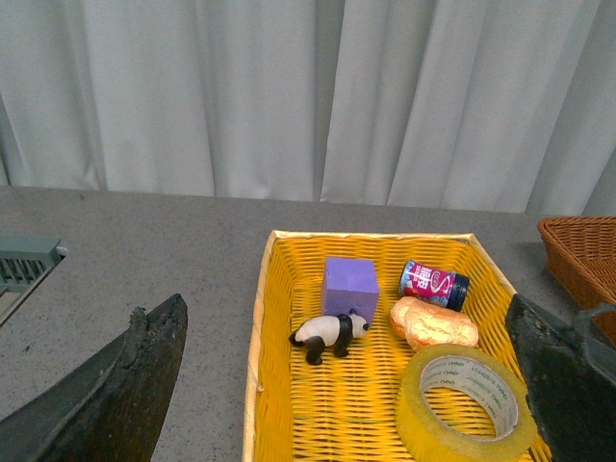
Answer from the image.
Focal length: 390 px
Which sits closer to the frame's left border: the tape or the purple cube at (349, 289)?
Options: the tape | the purple cube
the purple cube
If the image is turned a quarter turn counterclockwise, does the purple cube at (349, 289) end up higher or lower than the tape?
Options: lower | higher
lower
If the picture were flipped upside down, would the tape be below the purple cube at (349, 289)?
Options: no | yes
no
